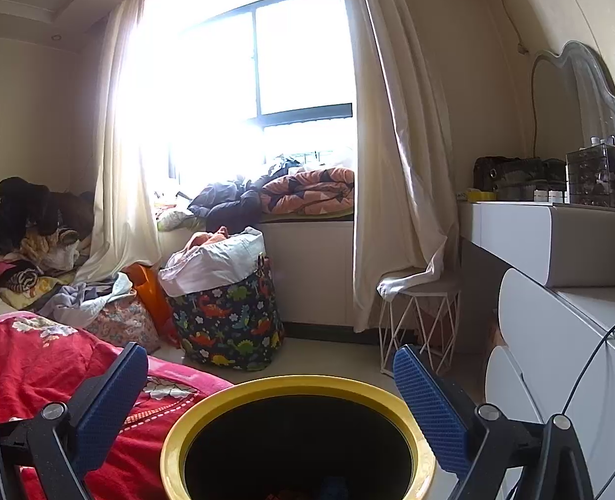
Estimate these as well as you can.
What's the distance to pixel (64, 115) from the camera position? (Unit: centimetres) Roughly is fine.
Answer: 198 centimetres.
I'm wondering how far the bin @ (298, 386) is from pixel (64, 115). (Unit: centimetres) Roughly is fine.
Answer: 315 centimetres.
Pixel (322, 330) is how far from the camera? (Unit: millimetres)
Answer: 1596 millimetres.
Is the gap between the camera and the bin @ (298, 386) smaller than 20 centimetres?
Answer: No.
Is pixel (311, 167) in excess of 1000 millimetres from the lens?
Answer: Yes.
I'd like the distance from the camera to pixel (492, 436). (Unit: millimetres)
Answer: 59 millimetres.
